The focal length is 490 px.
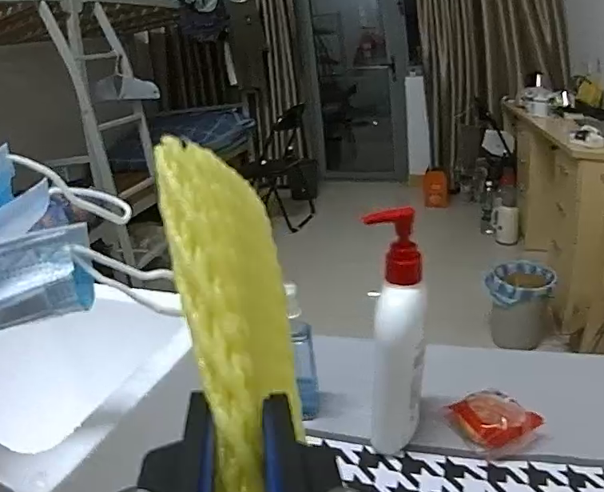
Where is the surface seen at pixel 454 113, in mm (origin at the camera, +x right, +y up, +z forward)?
(1171, 1009, 3519)

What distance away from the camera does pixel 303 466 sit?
0.090 metres

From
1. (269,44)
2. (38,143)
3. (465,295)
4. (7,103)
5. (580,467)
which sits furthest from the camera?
(269,44)

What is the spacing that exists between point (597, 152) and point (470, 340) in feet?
2.872

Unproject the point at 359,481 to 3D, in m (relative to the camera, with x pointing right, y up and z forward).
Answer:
(0.050, -0.185, 0.357)

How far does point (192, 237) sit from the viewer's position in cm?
11.5

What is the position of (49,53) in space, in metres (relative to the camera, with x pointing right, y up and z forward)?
(-1.665, 1.350, 2.829)

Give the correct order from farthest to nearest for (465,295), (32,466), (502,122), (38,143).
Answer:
(502,122) → (38,143) → (465,295) → (32,466)

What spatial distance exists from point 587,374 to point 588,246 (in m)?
1.380

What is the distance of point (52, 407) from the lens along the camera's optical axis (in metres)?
0.347

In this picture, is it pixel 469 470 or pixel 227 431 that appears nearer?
pixel 227 431

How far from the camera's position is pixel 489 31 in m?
3.236

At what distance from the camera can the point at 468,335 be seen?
1869 mm

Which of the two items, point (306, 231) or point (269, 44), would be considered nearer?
point (306, 231)

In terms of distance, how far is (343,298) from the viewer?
2232mm

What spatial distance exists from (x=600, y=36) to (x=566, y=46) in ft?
2.503

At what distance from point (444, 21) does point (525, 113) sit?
123.3 centimetres

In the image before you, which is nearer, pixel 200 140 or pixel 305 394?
pixel 305 394

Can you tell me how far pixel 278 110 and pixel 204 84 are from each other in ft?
2.220

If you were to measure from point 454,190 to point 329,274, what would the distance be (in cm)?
163.0

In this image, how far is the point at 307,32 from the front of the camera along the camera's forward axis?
3.741 metres

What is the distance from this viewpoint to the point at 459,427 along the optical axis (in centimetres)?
40.2

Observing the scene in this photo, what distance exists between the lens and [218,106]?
3871 mm
